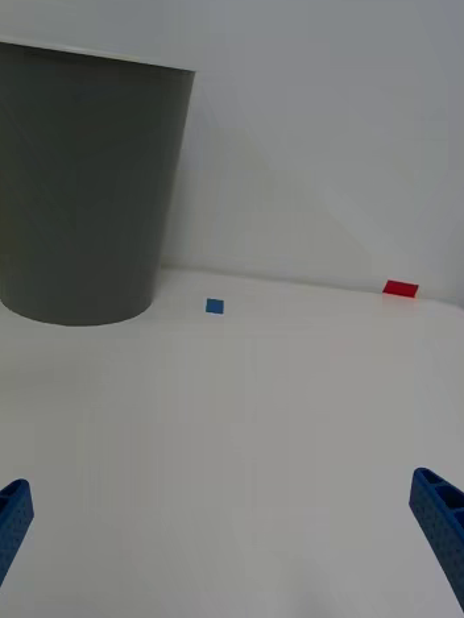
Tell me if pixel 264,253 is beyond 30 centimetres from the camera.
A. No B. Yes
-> B
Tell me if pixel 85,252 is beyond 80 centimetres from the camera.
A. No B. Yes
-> A
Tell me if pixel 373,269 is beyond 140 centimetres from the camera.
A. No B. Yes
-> A
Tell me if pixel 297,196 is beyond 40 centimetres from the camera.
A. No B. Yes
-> B
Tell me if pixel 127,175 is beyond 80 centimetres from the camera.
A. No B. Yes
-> A
